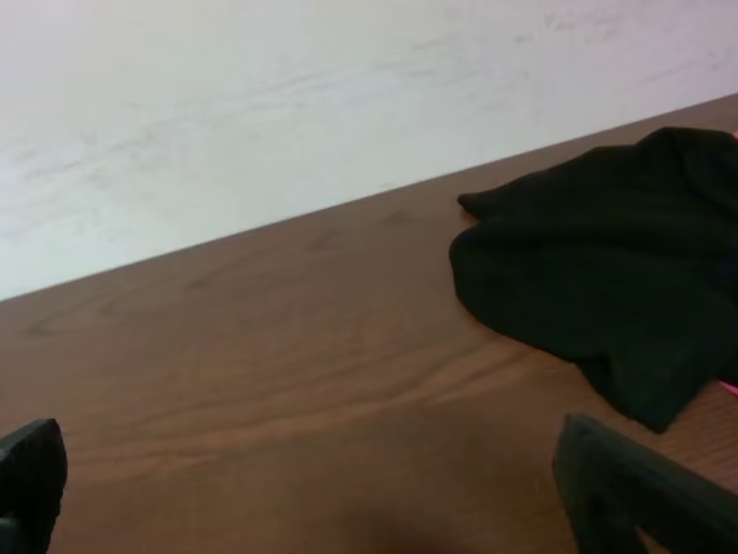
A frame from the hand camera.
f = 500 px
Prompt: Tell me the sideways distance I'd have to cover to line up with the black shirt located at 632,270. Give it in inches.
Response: 8.6 in right

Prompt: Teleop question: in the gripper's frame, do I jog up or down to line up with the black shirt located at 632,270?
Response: down

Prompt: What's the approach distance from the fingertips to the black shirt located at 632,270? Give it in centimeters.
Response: 23.6 cm

